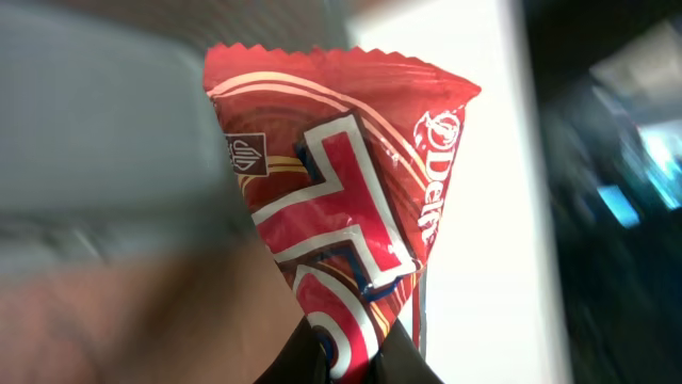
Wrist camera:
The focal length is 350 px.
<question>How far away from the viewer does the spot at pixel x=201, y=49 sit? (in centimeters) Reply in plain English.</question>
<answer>The camera is separated from the spot at pixel x=201, y=49 by 49.5 cm.</answer>
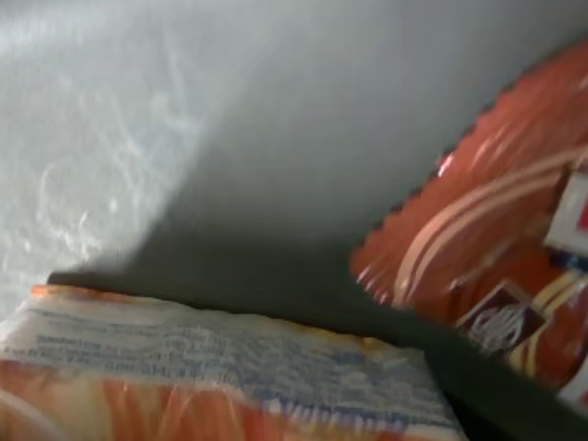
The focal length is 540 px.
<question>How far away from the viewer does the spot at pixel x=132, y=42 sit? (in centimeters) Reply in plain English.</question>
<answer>The camera is separated from the spot at pixel x=132, y=42 by 8.6 cm.</answer>
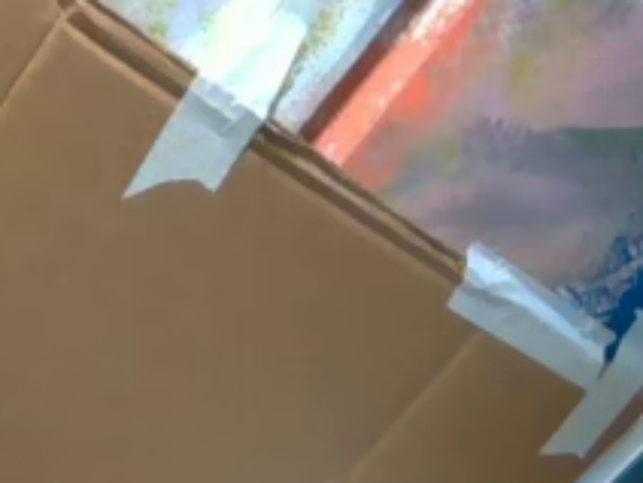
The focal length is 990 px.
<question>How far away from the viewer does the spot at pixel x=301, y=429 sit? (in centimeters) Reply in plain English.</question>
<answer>The camera is separated from the spot at pixel x=301, y=429 by 68.2 cm.</answer>
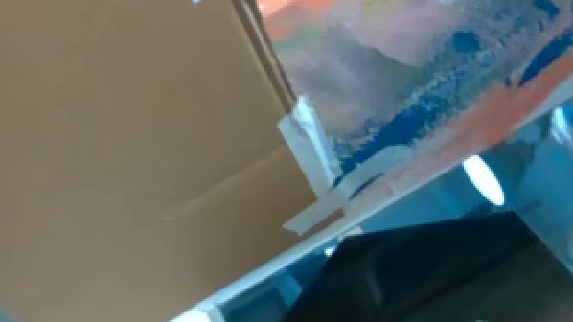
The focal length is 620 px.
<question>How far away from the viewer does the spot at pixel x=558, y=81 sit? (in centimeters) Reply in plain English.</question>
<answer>The camera is separated from the spot at pixel x=558, y=81 by 93.6 cm.</answer>
